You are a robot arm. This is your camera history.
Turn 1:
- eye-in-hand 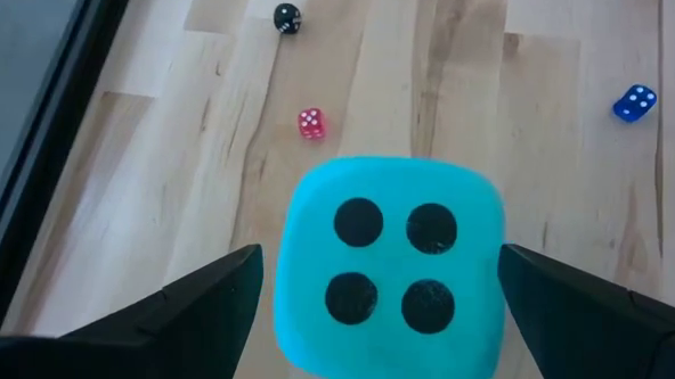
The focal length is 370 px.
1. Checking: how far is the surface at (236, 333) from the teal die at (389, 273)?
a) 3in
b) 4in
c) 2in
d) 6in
c
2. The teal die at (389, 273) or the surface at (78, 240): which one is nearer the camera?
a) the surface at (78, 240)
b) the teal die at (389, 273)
b
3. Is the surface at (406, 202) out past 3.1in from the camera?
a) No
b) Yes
b
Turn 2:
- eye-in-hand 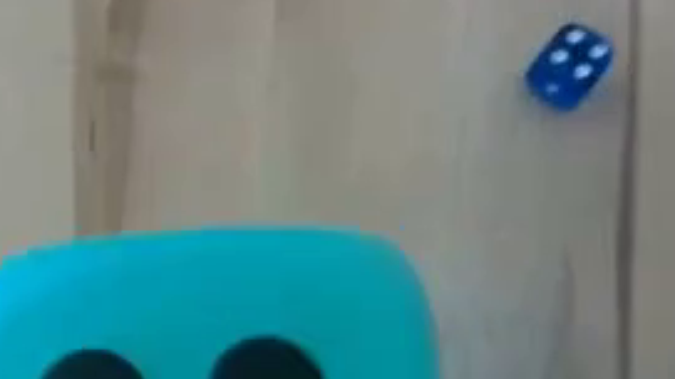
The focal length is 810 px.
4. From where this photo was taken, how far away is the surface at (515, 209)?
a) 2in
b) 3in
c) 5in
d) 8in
d
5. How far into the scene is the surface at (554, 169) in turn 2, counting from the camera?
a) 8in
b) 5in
a
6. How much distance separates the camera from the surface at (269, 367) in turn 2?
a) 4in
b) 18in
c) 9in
a
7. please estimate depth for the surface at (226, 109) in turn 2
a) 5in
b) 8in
b
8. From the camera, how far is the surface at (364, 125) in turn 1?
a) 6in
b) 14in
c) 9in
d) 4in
c
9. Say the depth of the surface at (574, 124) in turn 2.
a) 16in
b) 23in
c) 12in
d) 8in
d
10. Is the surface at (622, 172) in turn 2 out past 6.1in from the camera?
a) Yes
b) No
a
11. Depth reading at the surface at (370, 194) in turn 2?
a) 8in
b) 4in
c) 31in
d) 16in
a
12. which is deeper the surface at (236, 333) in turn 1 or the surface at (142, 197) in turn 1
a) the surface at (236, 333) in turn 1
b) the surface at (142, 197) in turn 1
b
